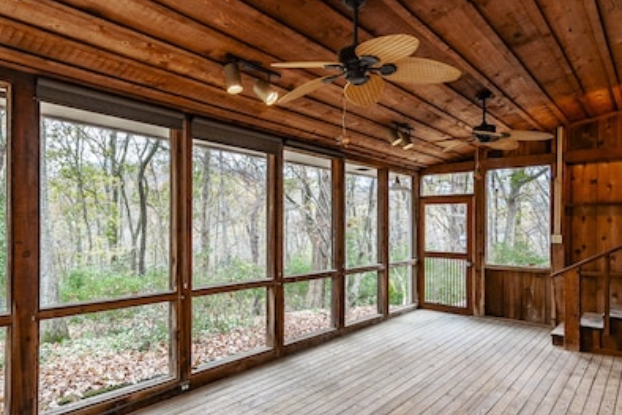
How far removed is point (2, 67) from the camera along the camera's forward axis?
8.61ft

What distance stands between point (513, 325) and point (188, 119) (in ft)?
19.5

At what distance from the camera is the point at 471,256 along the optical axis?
776 cm

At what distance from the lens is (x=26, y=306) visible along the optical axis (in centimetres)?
268

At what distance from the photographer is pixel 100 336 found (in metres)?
4.56

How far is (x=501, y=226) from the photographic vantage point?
302 inches

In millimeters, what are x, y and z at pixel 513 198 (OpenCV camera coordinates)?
(3303, -134, 7673)

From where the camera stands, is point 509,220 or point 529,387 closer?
point 529,387

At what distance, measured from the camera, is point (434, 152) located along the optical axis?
23.8 feet

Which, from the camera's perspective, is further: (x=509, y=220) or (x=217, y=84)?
(x=509, y=220)

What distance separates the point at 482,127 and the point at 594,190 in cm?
307

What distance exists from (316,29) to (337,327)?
429 centimetres

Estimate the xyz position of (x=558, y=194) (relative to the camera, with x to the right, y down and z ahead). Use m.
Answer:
(3.64, -0.17, 7.03)

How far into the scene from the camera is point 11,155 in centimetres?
264

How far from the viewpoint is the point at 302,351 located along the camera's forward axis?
5.25 metres

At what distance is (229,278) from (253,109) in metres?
2.89

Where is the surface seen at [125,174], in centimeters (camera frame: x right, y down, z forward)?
(-262, -46, 549)

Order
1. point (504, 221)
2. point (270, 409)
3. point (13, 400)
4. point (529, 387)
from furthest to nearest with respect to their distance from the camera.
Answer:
point (504, 221)
point (529, 387)
point (270, 409)
point (13, 400)

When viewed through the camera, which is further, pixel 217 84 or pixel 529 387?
pixel 529 387

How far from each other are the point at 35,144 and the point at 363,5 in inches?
96.8

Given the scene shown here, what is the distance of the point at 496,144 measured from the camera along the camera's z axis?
534cm

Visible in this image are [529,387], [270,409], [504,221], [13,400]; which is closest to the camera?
[13,400]

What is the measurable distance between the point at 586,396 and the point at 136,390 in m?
4.02
